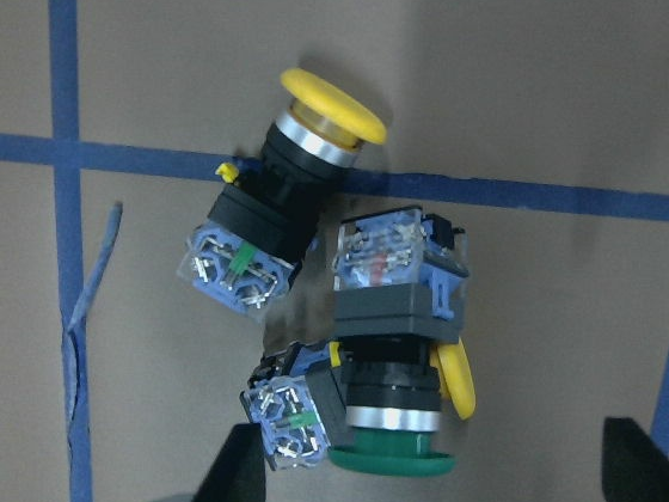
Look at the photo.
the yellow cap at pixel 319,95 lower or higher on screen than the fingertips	higher
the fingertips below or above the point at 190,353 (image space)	below
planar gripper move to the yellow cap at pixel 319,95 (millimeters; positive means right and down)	-32, -98
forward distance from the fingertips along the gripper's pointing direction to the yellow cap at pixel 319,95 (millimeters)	18
